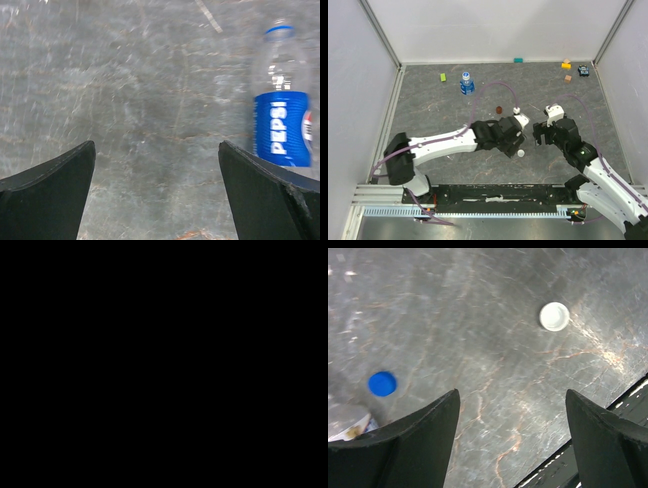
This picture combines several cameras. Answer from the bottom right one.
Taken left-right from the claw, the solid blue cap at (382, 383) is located 16 cm left.
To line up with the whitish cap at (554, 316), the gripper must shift right.
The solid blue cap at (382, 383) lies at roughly 26 cm from the camera.
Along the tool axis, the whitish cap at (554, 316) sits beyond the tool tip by 12 cm.
